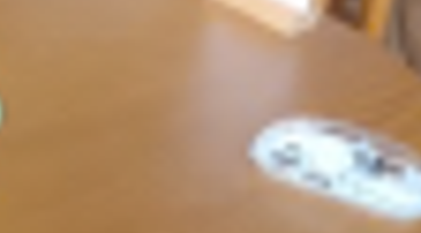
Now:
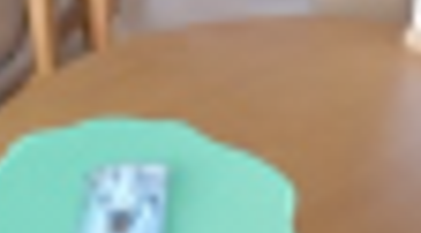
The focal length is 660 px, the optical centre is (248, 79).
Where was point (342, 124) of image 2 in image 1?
[93, 57]
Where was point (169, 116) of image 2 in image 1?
out of view
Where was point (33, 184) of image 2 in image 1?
out of view
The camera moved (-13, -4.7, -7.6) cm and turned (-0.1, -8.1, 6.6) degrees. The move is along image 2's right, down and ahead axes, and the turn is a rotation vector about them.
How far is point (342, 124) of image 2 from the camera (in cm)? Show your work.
Match in image 1: (93, 57)
Lens distortion: small
Corrected for the turn = (93, 57) rotated by (0.1, 8.1, -6.6) degrees = (187, 69)
Shift in x = 187 - 342 = -155 px
Pixels from centre = 187 - 248 = -61 px
Depth = (focal length · move right - pixels from centre · move ahead) / shift = (660 · (-13) - (-61) · (-7.6)) / (-155) = (-8580 - 463.6) / (-155) = -9043.6 / (-155) = 58.3 cm
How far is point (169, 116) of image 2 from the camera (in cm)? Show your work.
Match in image 1: out of view, so can't triangulate
Depth ≈ 58.4 cm
